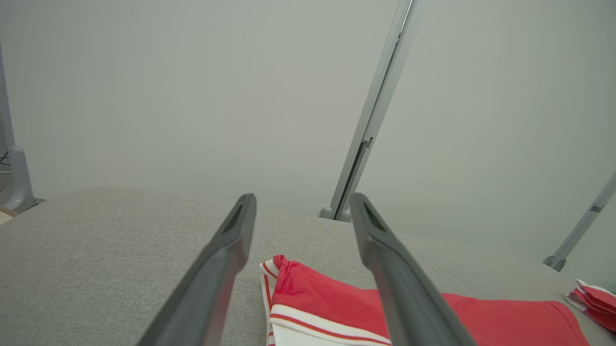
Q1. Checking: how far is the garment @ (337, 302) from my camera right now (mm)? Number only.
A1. 230

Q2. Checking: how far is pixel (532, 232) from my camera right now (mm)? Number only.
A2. 920

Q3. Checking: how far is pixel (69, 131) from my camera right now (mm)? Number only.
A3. 623

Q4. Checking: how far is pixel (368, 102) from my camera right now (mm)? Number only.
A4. 678

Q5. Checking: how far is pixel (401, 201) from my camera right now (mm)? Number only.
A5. 814

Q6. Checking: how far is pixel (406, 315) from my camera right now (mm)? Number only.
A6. 58

